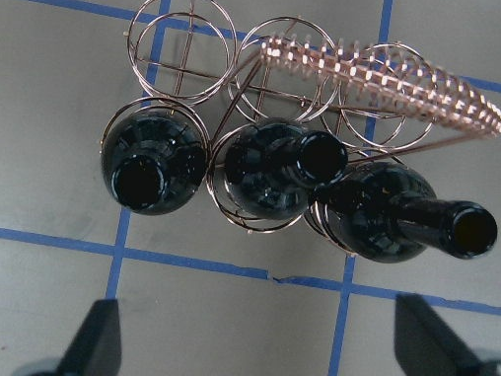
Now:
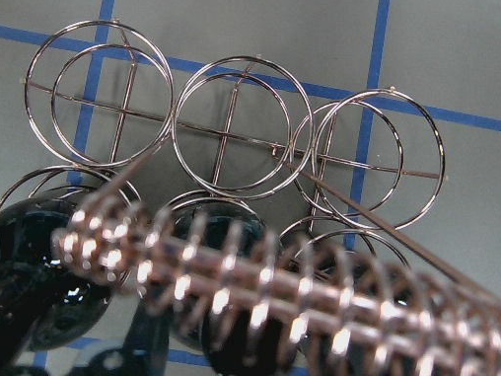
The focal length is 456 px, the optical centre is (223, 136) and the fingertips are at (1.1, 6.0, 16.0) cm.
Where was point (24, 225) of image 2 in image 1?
[139, 127]
